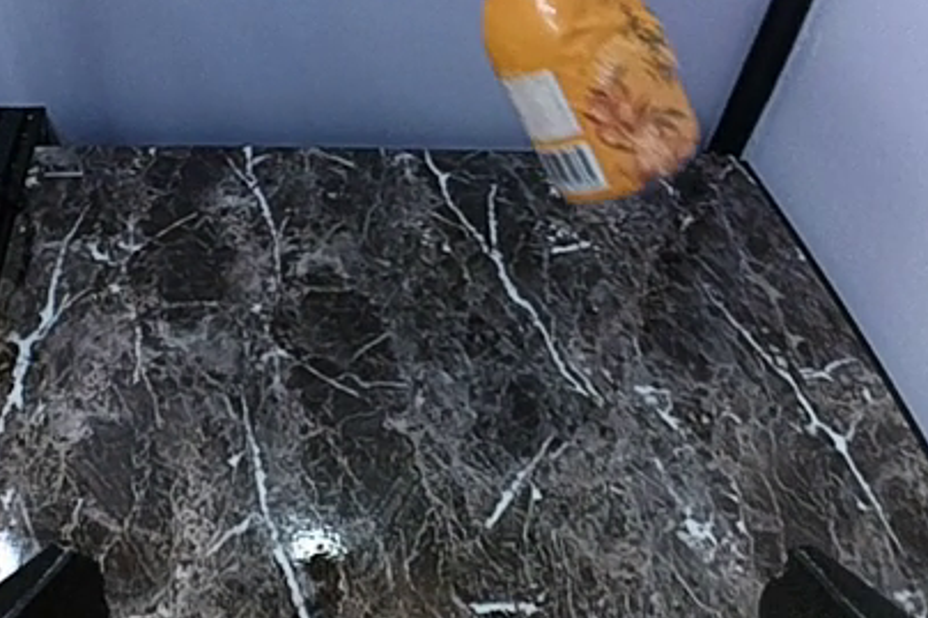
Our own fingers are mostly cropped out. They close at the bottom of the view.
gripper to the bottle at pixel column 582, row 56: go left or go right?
right
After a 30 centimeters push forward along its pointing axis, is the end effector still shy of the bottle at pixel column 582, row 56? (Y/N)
N
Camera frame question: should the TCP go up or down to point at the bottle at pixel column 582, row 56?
up
